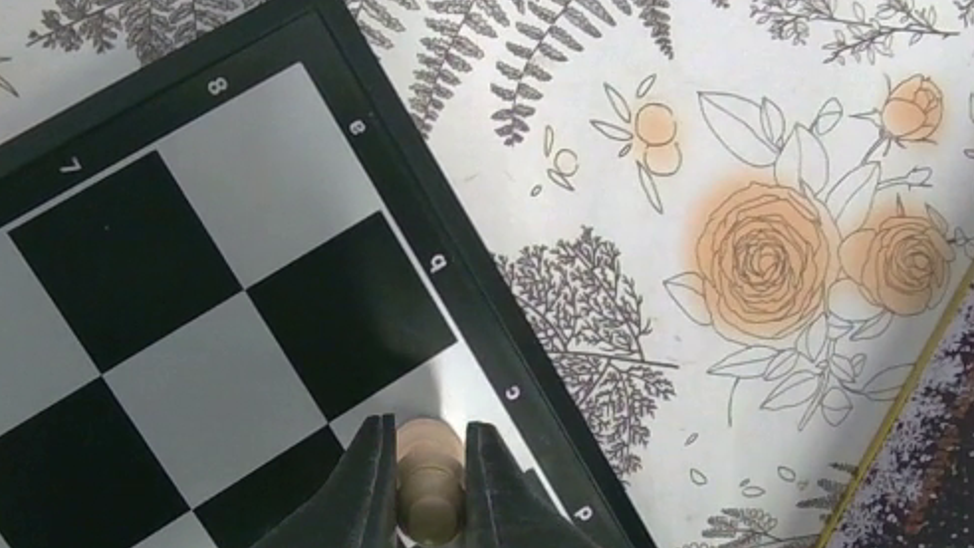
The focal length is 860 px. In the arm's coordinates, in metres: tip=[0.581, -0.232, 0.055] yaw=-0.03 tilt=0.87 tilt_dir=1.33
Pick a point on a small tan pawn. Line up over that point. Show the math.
Small tan pawn: at (437, 533)
Spot straight below the gripper: (416, 421)
Error right in the image ≈ -0.005 m, ignoring height (the point only appears right of the landing spot because of the viewpoint)
Error up in the image ≈ -0.012 m
Image right, in the arm's axes = (cos(yaw), sin(yaw)) = (cos(-0.03), sin(-0.03)) = (1.000, -0.030)
Image up, in the arm's axes = (-sin(yaw), cos(yaw)) = (0.030, 1.000)
Move = error right × image right + error up × image up = -0.005 × (1.000, -0.030) + (-0.012) × (0.030, 1.000) = (-0.005, -0.012) m
Target = tip + move = (0.581, -0.232) + (-0.005, -0.012) = (0.576, -0.244) m
Distance to move = √((-0.005)² + (-0.012)²) = 0.013 m
Lined up to begin with (within 0.02 m)? 0.013 < 0.02, so yes
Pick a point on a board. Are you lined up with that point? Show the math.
Board: at (22, 400)
Spot straight below the gripper: (416, 421)
Error right in the image ≈ -0.074 m
Error up in the image ≈ 0.006 m
Image right, in the arm's axes = (cos(yaw), sin(yaw)) = (cos(-0.03), sin(-0.03)) = (1.000, -0.030)
Image up, in the arm's axes = (-sin(yaw), cos(yaw)) = (0.030, 1.000)
Move = error right × image right + error up × image up = -0.074 × (1.000, -0.030) + 0.006 × (0.030, 1.000) = (-0.074, 0.008) m
Target = tip + move = (0.581, -0.232) + (-0.074, 0.008) = (0.507, -0.224) m
Distance to move = √((-0.074)² + 0.008²) = 0.074 m
Lined up (within 0.02 m)? 0.074 ≥ 0.02, so no
